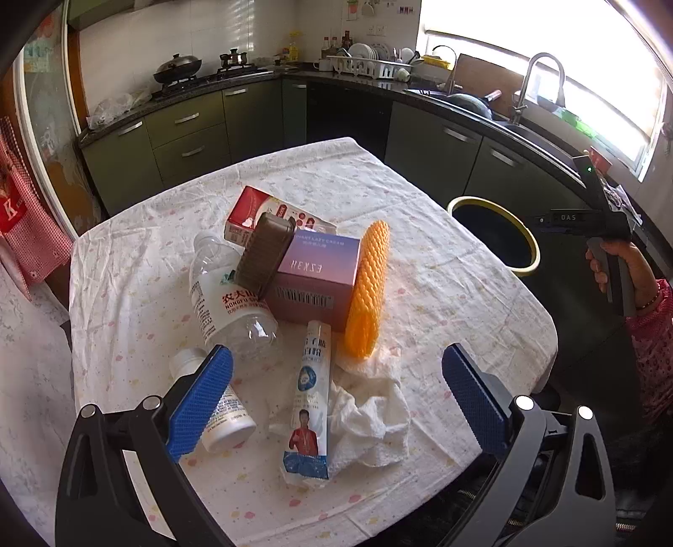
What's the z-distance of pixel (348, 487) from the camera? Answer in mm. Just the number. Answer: 157
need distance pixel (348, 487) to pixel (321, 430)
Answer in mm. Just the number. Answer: 64
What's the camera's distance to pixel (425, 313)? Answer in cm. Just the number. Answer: 26.7
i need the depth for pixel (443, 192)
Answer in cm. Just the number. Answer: 90.8
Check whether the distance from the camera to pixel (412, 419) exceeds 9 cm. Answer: Yes.
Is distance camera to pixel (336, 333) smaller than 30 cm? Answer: Yes.
